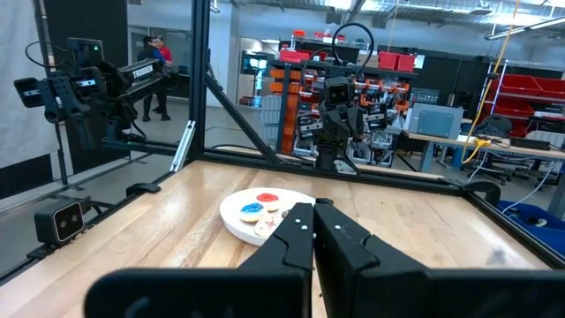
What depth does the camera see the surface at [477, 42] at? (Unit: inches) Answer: 138.6 inches
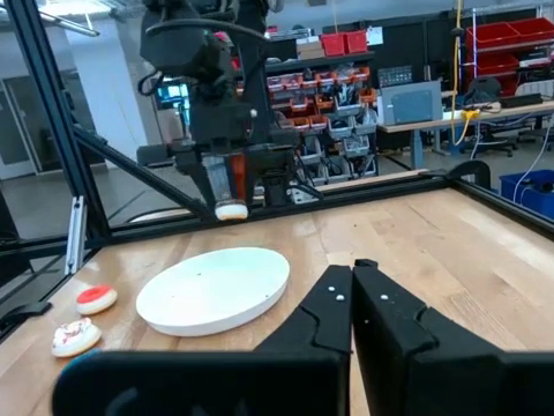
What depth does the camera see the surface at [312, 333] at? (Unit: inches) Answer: 2.5 inches
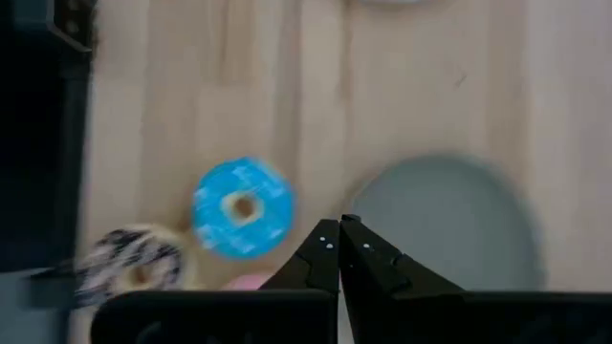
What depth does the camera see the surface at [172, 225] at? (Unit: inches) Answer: 10.5 inches
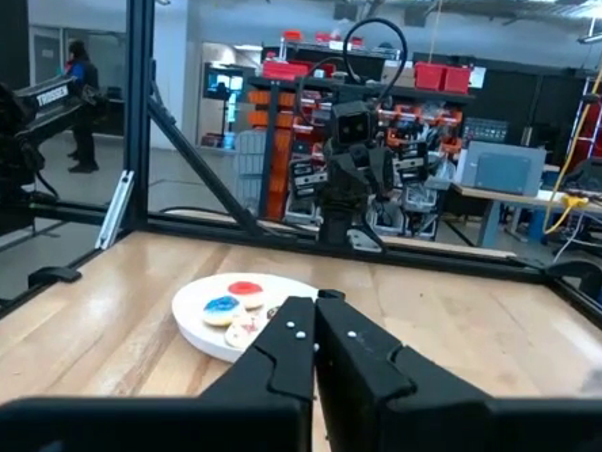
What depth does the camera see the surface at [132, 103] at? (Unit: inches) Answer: 27.3 inches
